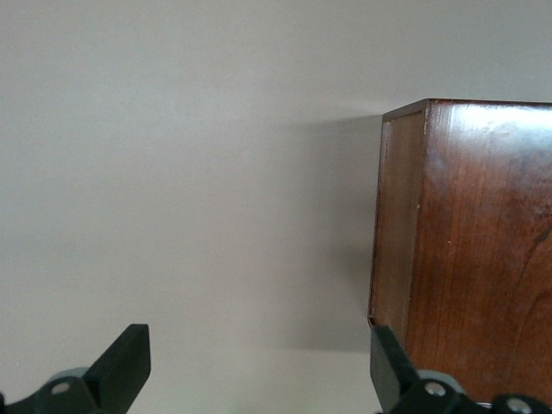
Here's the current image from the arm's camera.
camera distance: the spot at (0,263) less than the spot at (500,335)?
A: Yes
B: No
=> B: No
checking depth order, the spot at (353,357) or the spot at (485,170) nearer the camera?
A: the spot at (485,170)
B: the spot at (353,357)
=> A: the spot at (485,170)
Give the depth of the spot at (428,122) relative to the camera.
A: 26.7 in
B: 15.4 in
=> B: 15.4 in
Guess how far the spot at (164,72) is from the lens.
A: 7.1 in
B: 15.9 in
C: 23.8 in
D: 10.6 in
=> C: 23.8 in
